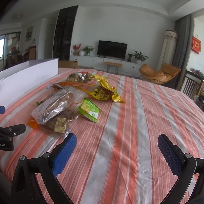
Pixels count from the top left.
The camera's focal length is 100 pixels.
* **the green packet located at (89,109) measured width:** 5.0 cm
* **sensor-to-green packet located at (89,109) distance:** 23.8 cm
